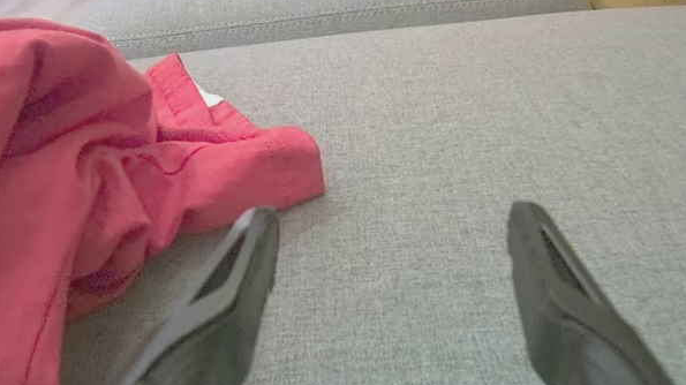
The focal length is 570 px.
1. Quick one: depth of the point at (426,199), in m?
0.226 m
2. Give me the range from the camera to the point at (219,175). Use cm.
20.9 cm
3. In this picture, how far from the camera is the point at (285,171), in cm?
22.1 cm
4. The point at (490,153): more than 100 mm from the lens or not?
Yep
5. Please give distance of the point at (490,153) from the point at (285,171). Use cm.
9.2 cm
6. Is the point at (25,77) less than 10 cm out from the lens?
Nope
